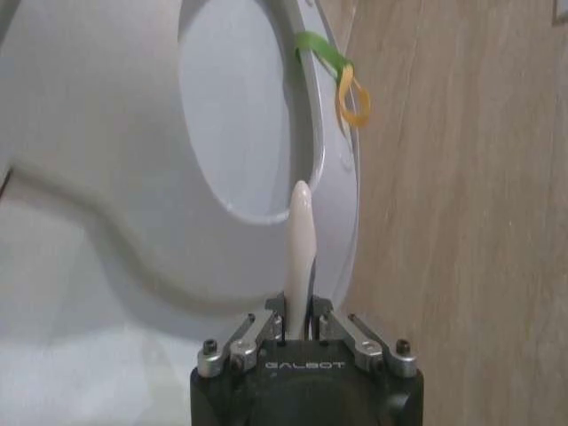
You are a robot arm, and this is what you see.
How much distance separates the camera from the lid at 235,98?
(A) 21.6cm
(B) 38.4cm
(B)
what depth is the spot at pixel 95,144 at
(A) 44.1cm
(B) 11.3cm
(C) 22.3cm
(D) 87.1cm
(C)
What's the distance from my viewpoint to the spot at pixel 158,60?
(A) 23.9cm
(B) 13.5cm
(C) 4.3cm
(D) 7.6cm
(A)
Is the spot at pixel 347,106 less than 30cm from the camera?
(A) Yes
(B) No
(B)
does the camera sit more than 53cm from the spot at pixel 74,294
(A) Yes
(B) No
(B)
